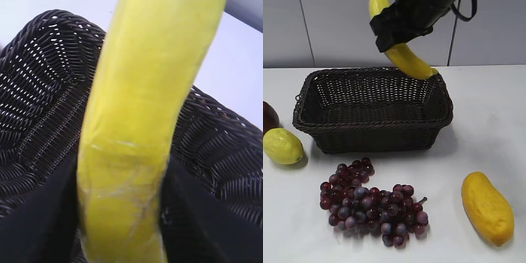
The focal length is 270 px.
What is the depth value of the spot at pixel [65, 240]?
Maybe 92 millimetres.
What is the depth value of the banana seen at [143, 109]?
Maybe 93 millimetres.
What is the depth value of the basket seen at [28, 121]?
Maybe 321 millimetres.
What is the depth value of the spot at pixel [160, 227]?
Maybe 102 millimetres.
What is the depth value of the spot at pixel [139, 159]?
Maybe 95 millimetres.
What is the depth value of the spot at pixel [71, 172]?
Maybe 101 millimetres.
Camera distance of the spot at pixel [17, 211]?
77 millimetres from the camera.
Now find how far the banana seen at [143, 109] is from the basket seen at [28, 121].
Roughly 262 millimetres.
